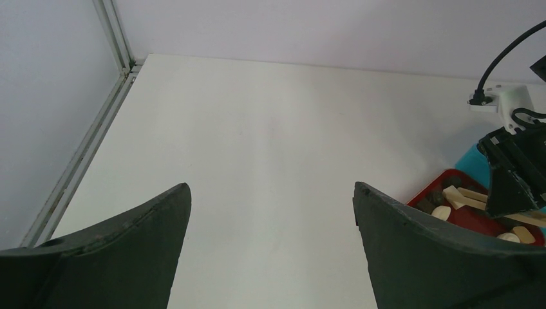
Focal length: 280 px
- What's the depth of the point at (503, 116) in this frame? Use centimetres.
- 33.5 centimetres
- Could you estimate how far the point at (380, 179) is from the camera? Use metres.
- 0.482 metres
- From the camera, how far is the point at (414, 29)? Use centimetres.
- 62.6 centimetres
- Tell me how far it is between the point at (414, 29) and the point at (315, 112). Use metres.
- 0.309 metres
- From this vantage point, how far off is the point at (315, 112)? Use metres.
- 0.580 metres
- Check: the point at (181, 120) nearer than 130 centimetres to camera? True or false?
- true
